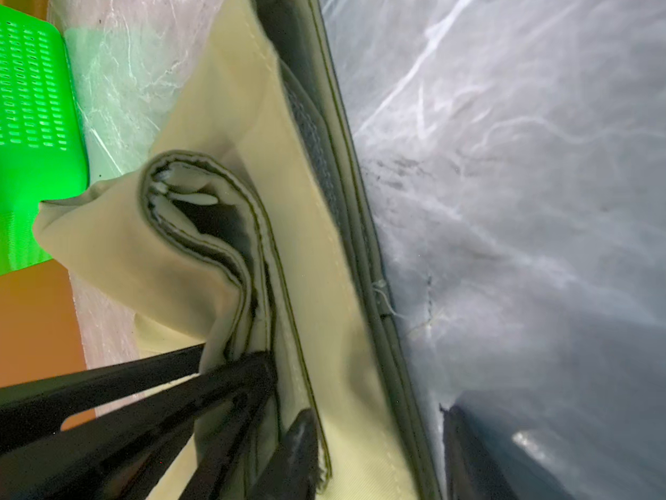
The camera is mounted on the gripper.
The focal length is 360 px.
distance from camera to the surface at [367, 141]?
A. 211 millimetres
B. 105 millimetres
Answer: B. 105 millimetres
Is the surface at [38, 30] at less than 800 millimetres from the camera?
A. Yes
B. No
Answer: A. Yes
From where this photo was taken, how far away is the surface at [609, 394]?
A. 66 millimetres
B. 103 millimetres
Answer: A. 66 millimetres
